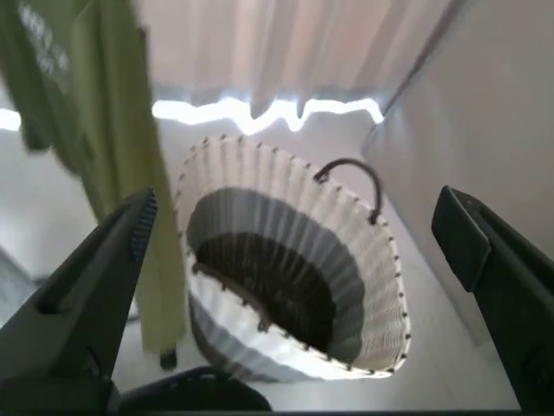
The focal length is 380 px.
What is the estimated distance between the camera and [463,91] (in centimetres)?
108.0

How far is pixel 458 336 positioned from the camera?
115.4 cm

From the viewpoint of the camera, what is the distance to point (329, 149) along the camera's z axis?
59.64 inches

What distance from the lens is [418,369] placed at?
1075mm

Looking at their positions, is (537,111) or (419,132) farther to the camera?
(419,132)

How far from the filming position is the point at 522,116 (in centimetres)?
92.5

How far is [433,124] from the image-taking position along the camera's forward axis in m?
1.21

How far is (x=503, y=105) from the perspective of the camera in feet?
3.17

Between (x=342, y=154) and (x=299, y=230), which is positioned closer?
(x=299, y=230)

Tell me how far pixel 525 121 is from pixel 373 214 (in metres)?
0.54

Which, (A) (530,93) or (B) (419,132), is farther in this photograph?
(B) (419,132)

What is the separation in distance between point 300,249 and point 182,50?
818 mm

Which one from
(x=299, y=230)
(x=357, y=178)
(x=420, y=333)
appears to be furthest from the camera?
(x=357, y=178)

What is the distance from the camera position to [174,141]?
1.32 metres

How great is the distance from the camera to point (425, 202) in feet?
4.21

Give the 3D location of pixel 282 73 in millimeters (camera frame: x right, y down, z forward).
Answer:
(21, -505, 1394)

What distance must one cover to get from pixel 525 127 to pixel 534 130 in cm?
2.4

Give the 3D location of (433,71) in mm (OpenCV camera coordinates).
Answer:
(495, -433, 1178)

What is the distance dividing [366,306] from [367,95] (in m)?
1.16

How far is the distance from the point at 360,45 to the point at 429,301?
925mm

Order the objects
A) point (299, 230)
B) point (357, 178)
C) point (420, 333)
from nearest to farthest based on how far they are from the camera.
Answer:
point (299, 230) < point (420, 333) < point (357, 178)

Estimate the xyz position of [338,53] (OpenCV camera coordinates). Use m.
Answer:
(0.229, -0.569, 1.373)

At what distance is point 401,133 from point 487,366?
2.652ft
